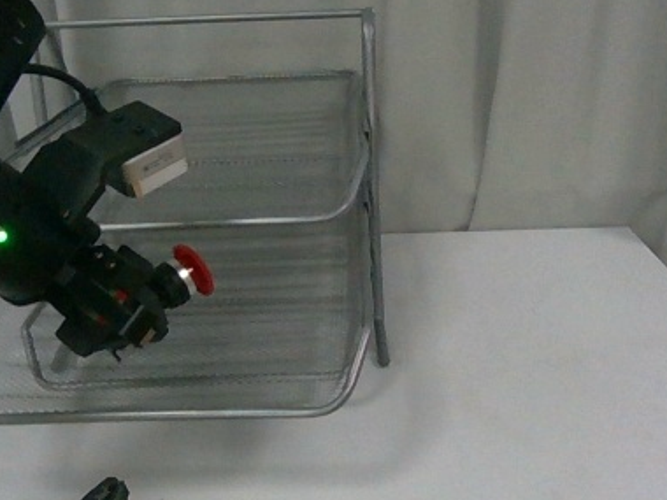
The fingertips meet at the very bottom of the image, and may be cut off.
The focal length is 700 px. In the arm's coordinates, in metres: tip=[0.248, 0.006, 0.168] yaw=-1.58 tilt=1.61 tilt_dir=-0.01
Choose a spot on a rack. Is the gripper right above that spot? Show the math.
Rack: pixel (367, 157)
Spot straight below the gripper: below the image
Offset right in the image ≈ 0.015 m
Offset up in the image ≈ 0.411 m
Image right, in the arm's axes = (cos(yaw), sin(yaw)) = (cos(-1.58), sin(-1.58)) = (-0.009, -1.000)
Image up, in the arm's axes = (-sin(yaw), cos(yaw)) = (1.000, -0.009)
Move = offset right × image right + offset up × image up = 0.015 × (-0.009, -1.000) + 0.411 × (1.000, -0.009) = (0.411, -0.019) m
Goal = tip + move = (0.248, 0.006) + (0.411, -0.019) = (0.659, -0.013) m
Length of the move = √(0.411² + (-0.019)²) = 0.411 m
Lined up (within 0.02 m)? 0.411 ≥ 0.02, so no
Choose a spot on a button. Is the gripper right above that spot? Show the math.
Button: pixel (190, 269)
Spot straight below the gripper: below the image
Offset right in the image ≈ -0.095 m
Offset up in the image ≈ 0.304 m
Image right, in the arm's axes = (cos(yaw), sin(yaw)) = (cos(-1.58), sin(-1.58)) = (-0.009, -1.000)
Image up, in the arm's axes = (-sin(yaw), cos(yaw)) = (1.000, -0.009)
Move = offset right × image right + offset up × image up = -0.095 × (-0.009, -1.000) + 0.304 × (1.000, -0.009) = (0.305, 0.092) m
Goal = tip + move = (0.248, 0.006) + (0.305, 0.092) = (0.553, 0.098) m
Length of the move = √(0.305² + 0.092²) = 0.319 m
Lined up (within 0.02 m)? 0.319 ≥ 0.02, so no
